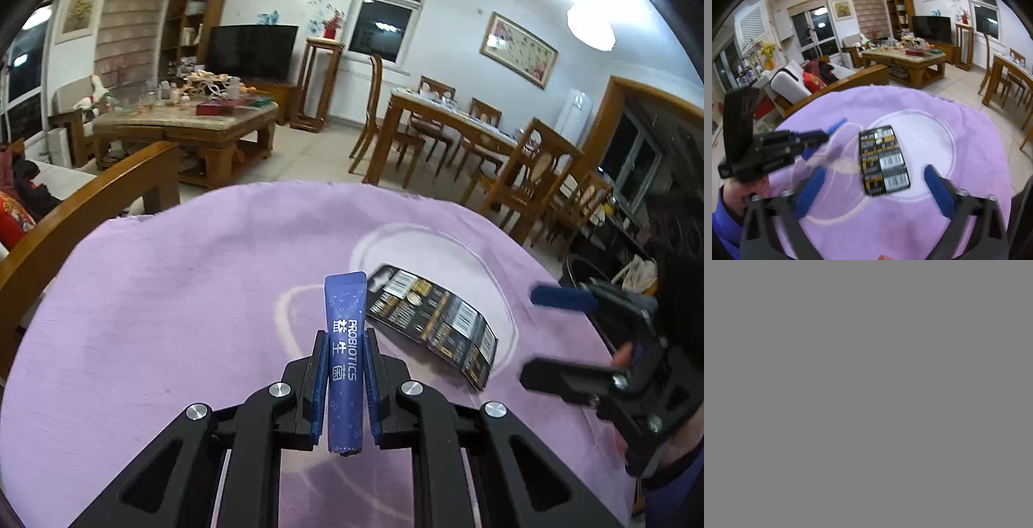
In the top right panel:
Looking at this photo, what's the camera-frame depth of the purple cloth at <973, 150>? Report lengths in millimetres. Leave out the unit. 149
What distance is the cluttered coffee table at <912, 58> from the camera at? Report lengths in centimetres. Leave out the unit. 129.1
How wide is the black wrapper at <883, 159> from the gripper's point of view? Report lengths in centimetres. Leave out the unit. 6.3
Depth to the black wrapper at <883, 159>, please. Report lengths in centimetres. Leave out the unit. 17.4
